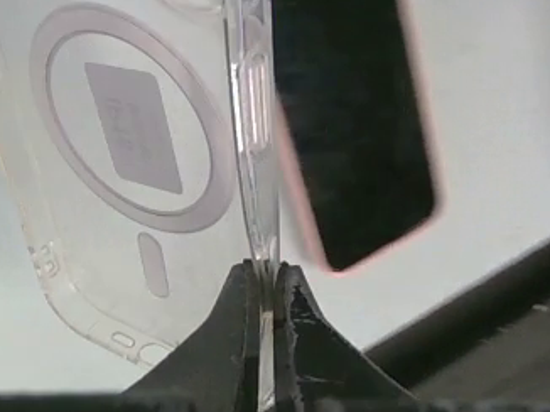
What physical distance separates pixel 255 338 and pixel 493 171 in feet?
0.918

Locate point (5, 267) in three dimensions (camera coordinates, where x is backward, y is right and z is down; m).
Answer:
(-0.247, -0.101, 0.023)

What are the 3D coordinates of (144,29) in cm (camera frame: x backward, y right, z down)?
(-23.8, -4.7, -6.4)

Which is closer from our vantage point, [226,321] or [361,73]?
[226,321]

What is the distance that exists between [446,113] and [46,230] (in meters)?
0.193

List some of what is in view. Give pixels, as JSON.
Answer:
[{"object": "clear phone case", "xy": [127, 113]}]

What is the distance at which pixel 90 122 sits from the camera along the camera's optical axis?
0.240 m

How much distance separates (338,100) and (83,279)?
0.128 m

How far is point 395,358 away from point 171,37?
218mm

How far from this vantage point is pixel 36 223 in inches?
9.69

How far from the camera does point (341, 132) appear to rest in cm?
28.5

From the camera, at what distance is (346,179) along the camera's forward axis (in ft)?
0.965

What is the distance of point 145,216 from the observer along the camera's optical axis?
25.6 centimetres

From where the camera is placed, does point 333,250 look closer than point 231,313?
No

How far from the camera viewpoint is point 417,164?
1.015 ft

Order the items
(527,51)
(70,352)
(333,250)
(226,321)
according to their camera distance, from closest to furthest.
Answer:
1. (226,321)
2. (70,352)
3. (333,250)
4. (527,51)

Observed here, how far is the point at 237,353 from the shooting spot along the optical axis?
9.4cm

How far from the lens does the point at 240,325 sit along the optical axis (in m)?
0.105
